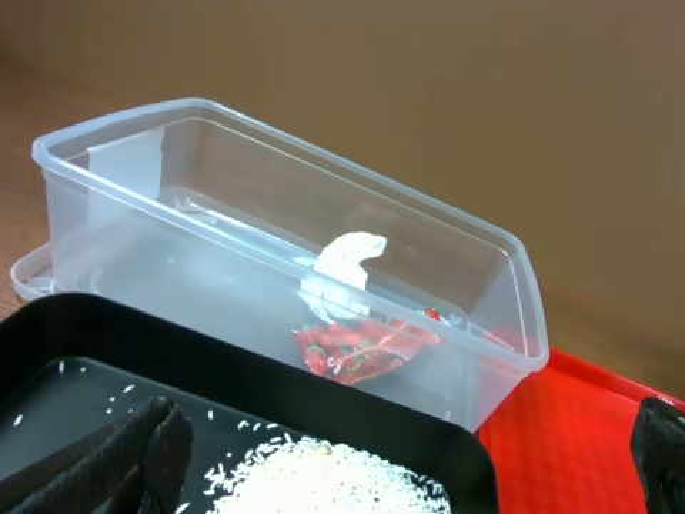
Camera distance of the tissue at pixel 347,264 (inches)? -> It's about 14.8 in away.
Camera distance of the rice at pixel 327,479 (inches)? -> It's about 10.4 in away.
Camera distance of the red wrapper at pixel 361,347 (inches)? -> It's about 10.8 in away.
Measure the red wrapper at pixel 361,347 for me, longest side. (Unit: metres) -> Looks like 0.083 m.
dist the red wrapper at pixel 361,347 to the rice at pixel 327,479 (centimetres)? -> Roughly 7.7 cm in a straight line.
